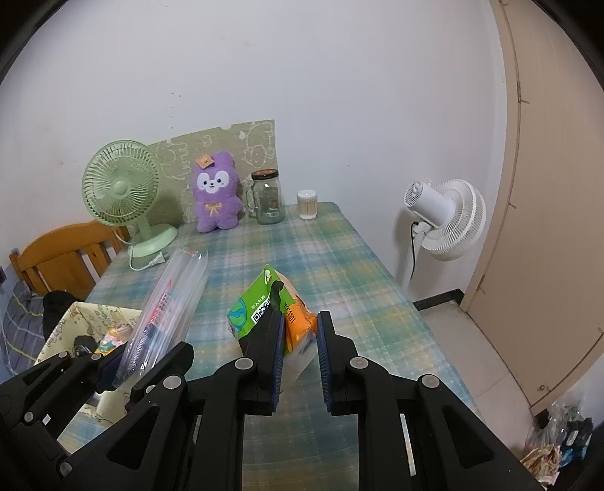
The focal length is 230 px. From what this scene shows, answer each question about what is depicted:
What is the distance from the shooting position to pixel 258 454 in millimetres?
185

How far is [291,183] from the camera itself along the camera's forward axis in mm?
705

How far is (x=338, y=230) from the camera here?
578 millimetres

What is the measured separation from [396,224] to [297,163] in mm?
460

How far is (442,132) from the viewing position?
663 millimetres

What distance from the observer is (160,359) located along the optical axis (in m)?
0.108

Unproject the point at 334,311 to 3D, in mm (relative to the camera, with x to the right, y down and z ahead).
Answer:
(54, 80, 360)

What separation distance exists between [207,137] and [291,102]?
0.873ft

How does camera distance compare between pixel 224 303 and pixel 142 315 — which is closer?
pixel 142 315

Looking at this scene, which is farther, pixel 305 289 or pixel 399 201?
pixel 399 201

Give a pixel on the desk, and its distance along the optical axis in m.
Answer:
(340, 257), 0.483 m

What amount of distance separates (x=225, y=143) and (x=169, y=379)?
679mm

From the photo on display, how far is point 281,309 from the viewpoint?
0.427 ft

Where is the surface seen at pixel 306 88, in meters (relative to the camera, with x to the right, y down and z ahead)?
(0.019, -0.500, 0.542)

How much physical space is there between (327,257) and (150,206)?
0.463 meters

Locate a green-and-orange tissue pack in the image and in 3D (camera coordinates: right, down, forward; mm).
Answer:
(264,306), at (-24, 31, 152)

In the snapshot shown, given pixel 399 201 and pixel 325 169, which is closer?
pixel 325 169

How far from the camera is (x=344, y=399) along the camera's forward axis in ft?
0.214

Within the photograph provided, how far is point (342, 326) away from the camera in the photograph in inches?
13.11
